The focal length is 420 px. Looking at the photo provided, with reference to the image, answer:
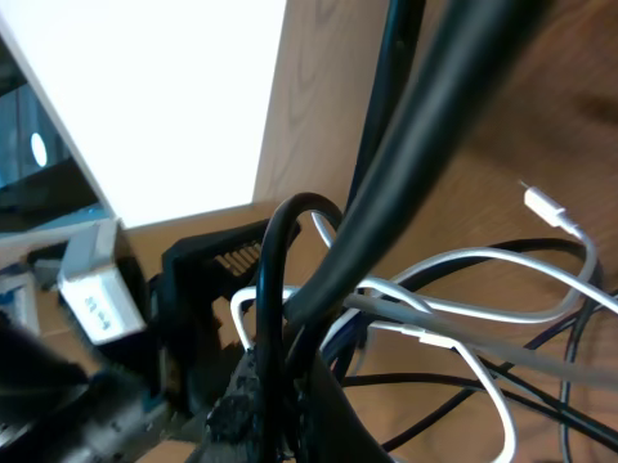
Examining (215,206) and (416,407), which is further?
(215,206)

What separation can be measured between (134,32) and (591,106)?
1.731 feet

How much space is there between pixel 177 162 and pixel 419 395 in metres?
0.648

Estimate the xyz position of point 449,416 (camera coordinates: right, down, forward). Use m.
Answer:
(0.127, 0.168, 0.393)

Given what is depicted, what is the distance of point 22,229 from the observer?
1005 mm

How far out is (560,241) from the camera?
24.2 centimetres

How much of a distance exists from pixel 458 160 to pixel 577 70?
0.334ft

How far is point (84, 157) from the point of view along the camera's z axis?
0.745 metres

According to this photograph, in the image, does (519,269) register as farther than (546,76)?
Yes

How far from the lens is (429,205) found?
1.157 feet

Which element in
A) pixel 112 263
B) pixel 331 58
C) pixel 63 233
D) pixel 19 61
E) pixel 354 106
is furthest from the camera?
pixel 63 233

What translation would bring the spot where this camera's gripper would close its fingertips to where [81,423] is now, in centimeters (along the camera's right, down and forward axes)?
(-11.7, 7.3, 12.6)

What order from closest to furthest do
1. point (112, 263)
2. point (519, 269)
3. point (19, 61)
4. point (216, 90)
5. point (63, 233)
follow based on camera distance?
1. point (112, 263)
2. point (519, 269)
3. point (19, 61)
4. point (216, 90)
5. point (63, 233)

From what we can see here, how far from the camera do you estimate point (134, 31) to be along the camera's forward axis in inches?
20.82

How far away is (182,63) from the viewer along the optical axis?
606 millimetres

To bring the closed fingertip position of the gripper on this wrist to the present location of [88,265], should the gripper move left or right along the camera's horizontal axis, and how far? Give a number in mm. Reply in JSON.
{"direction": "left", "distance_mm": 86}

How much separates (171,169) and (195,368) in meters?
0.722

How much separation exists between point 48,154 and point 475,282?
0.841m

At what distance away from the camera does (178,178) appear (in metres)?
0.911

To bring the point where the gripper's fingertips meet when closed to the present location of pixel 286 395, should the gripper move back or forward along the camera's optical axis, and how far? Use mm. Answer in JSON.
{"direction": "back", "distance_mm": 20}

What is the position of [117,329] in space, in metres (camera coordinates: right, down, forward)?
(-0.092, 0.047, 0.192)

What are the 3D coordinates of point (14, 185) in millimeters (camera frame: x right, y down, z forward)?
(-662, -103, 877)

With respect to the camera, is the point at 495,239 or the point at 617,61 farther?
the point at 495,239

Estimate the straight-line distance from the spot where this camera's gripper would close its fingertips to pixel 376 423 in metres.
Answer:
0.539

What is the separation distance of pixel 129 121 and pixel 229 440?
28.76 inches

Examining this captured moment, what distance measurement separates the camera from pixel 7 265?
970 millimetres

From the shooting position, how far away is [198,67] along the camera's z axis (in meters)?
0.625
